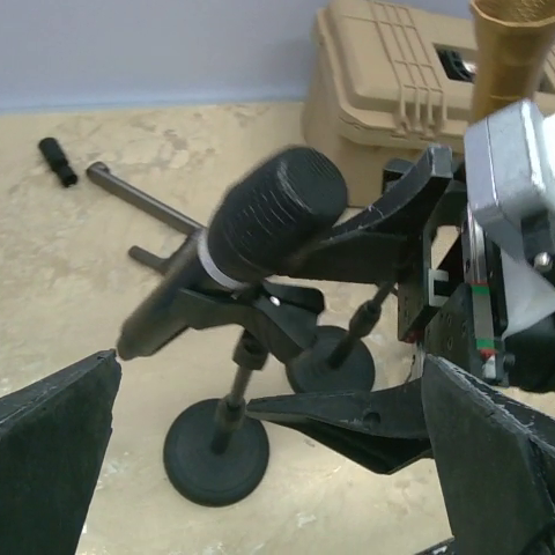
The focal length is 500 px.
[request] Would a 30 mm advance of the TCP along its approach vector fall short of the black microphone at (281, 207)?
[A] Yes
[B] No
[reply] [A]
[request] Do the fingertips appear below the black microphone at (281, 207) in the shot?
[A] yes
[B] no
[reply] [A]
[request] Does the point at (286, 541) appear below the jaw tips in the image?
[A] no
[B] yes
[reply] [B]
